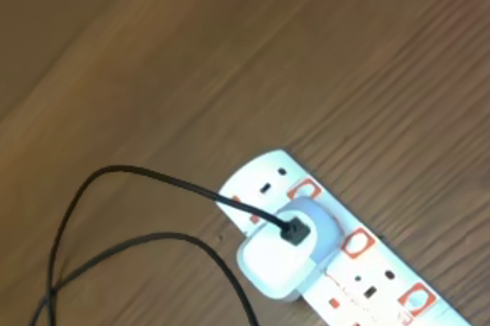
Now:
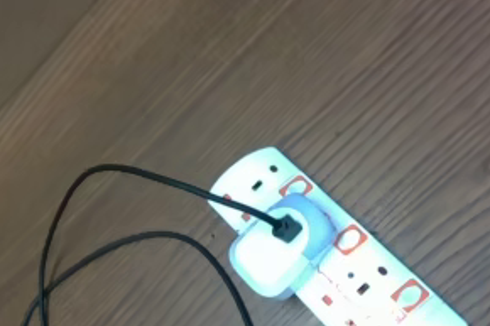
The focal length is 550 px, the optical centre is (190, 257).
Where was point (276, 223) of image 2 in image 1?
[284, 226]
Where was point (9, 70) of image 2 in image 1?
[20, 70]
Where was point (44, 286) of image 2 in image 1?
[52, 286]
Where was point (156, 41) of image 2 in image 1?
[166, 44]
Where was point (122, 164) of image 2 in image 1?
[132, 165]
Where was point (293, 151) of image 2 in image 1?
[301, 154]
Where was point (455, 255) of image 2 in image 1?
[462, 260]
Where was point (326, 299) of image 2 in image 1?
[333, 302]
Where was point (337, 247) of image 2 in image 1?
[344, 250]
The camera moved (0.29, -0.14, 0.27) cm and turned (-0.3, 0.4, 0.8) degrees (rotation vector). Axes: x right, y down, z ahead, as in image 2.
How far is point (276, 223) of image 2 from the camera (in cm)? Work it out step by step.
In image 1: (284, 226)
Lens distortion: small
Without the rotation = (284, 226) rotated by (0.3, -0.4, -0.8) degrees = (280, 222)
Shift in x = 280 - 276 = 4 px, too small to triangulate
Estimated depth ≈ 35.7 cm
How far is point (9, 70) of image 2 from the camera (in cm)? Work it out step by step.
In image 1: (20, 70)
Lens distortion: small
Without the rotation = (20, 70) rotated by (0.3, -0.4, -0.8) degrees = (13, 69)
Shift in x = 13 - 9 = 4 px, too small to triangulate
Estimated depth ≈ 54.4 cm
